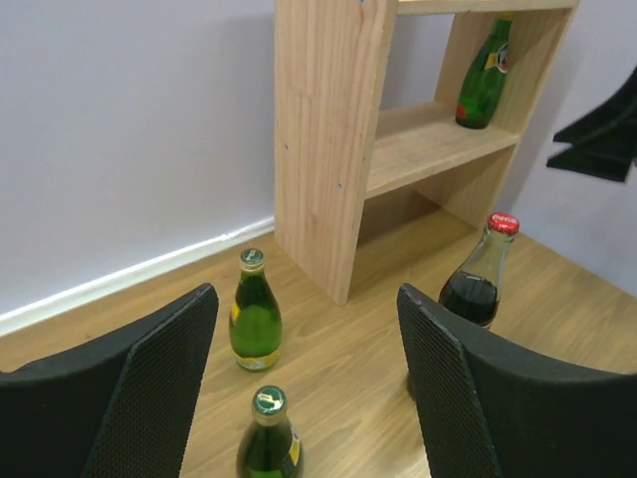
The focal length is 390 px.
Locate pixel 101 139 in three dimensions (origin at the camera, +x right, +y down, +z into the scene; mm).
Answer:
(-299, -141, 524)

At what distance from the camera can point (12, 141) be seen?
0.464 m

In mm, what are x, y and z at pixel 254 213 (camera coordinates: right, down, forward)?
(-131, -59, 768)

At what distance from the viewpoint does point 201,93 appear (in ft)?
1.889

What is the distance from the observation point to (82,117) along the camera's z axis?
495 mm

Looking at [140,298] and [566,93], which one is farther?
[566,93]

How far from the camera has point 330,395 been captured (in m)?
0.509

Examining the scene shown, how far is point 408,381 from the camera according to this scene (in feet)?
1.750

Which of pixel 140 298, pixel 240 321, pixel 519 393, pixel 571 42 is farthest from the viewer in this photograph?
pixel 571 42

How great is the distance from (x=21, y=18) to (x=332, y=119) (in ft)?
1.155

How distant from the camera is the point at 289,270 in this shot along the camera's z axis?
27.05 inches

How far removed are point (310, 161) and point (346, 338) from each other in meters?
0.265

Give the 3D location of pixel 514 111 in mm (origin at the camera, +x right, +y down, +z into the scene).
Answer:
(340, -234, 681)

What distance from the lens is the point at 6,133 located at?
45.7cm

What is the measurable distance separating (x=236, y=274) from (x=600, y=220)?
69.9 cm

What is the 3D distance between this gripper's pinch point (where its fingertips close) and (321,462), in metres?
0.375

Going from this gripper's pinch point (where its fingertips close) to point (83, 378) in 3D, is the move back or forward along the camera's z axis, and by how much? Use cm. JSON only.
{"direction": "back", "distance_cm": 7.9}

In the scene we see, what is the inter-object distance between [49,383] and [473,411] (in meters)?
0.078

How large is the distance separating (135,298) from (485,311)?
50.7 centimetres

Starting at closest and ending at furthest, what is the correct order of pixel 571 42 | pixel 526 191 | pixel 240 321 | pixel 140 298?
pixel 240 321
pixel 140 298
pixel 571 42
pixel 526 191

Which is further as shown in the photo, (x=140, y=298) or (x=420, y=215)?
(x=420, y=215)

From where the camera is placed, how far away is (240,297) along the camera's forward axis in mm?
460

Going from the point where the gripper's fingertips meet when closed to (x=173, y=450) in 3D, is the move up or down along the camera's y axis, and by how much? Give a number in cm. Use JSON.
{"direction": "down", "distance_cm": 4.1}

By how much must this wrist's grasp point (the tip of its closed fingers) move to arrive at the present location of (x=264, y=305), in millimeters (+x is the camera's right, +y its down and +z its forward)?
(-62, 55, 319)

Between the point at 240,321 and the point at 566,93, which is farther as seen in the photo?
the point at 566,93

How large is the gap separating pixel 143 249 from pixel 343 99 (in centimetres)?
42.4

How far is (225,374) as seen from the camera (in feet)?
1.707
